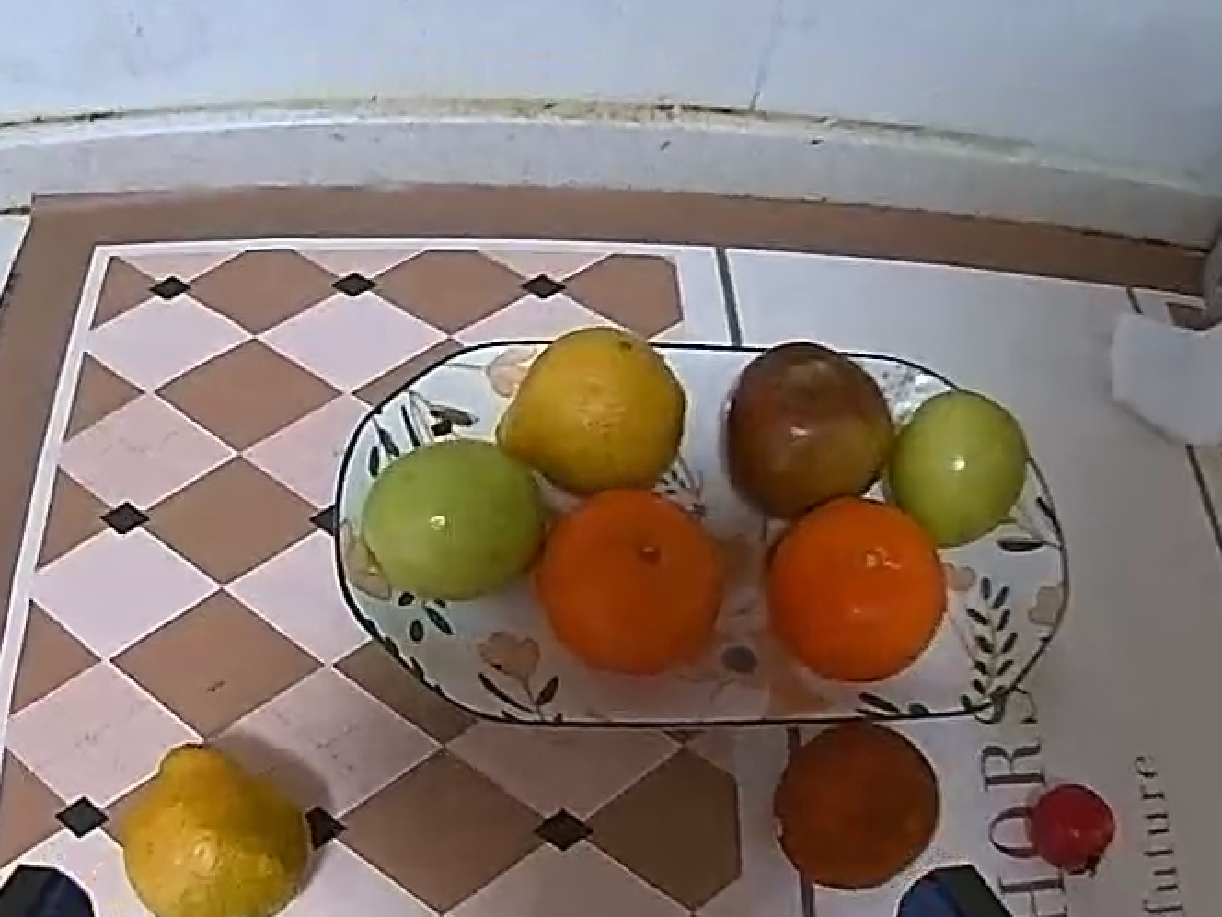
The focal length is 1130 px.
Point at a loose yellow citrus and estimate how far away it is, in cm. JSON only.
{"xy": [214, 840], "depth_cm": 31.9}
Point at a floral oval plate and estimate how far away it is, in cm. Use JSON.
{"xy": [1005, 628], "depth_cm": 39.9}
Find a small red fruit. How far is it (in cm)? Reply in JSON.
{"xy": [1073, 825], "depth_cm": 35.8}
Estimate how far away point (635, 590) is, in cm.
36.1
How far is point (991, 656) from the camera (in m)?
0.39
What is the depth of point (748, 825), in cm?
38.0
